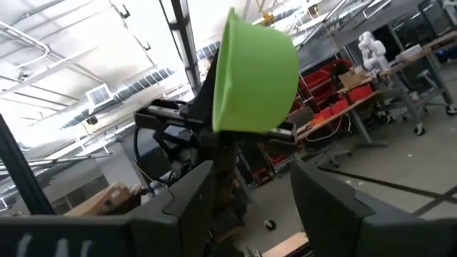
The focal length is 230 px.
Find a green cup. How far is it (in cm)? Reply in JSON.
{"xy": [258, 61], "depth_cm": 14.0}
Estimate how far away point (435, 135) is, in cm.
278.6
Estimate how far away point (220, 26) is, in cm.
394.1
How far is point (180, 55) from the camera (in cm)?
268.0
